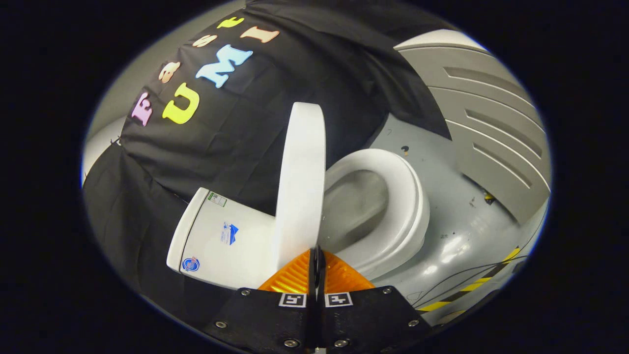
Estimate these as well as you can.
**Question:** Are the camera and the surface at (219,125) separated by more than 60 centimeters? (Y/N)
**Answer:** Y.

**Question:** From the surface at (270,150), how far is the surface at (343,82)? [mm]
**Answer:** Around 732 millimeters, point to point.

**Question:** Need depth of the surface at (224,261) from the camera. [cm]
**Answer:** The camera is 32.1 centimeters from the surface at (224,261).

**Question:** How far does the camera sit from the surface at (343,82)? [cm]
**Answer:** About 87.8 centimeters.

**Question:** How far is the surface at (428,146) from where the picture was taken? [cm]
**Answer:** Estimated at 71.5 centimeters.

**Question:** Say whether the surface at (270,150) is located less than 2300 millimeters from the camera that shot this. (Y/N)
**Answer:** Y.

